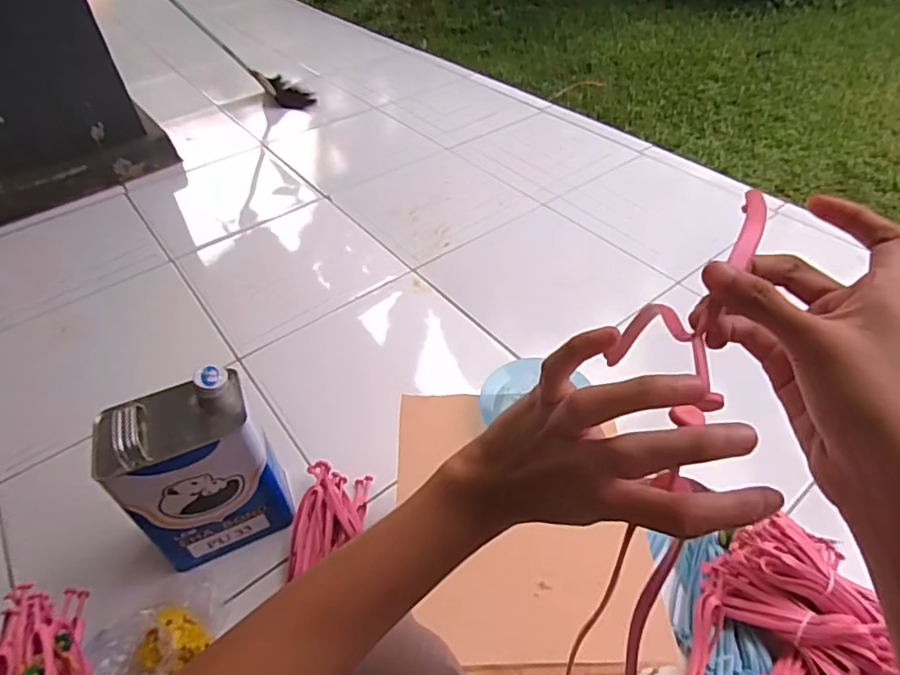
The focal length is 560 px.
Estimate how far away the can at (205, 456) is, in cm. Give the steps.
Endpoints: (152, 393), (223, 555)
Actual span ≈ 23.0 cm
Apparent span = √((223 - 152)² + (555 - 393)²) = 177 px
Depth = focal length · actual span / apparent span = 560 · 23.0 / 177 = 72.8 cm
